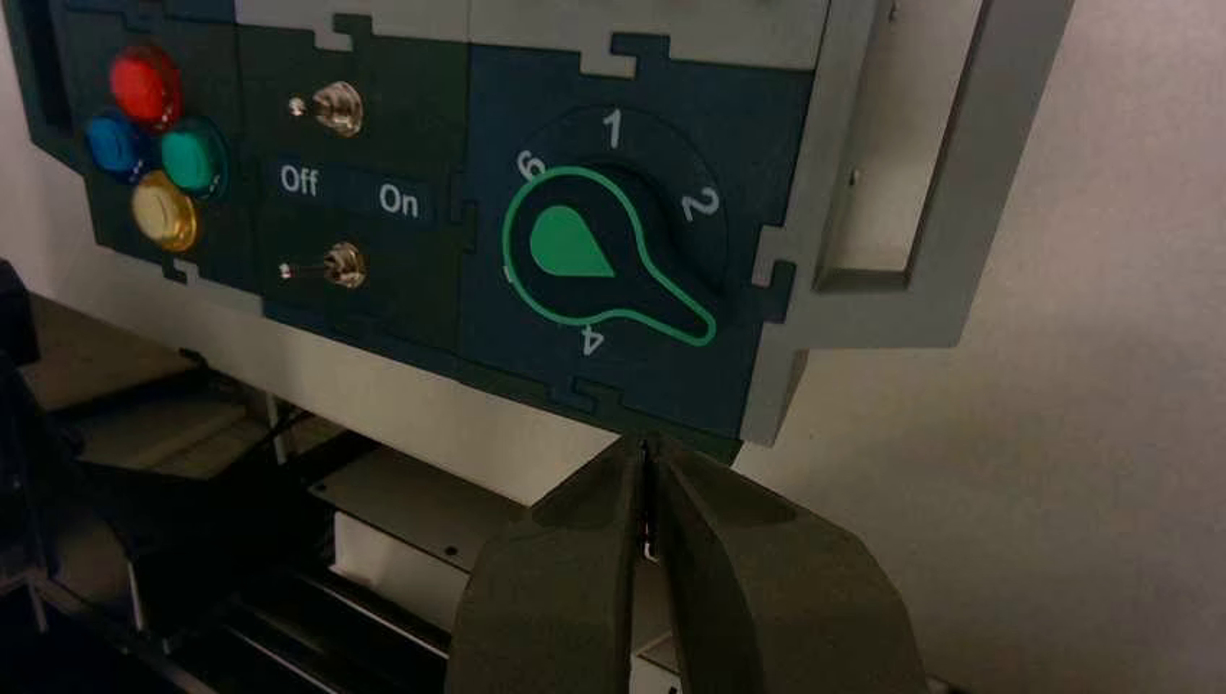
Tell me if the knob is wider than 2 cm. Yes.
What depth does the camera see the knob at (cm)? A rough figure will do. 16 cm.
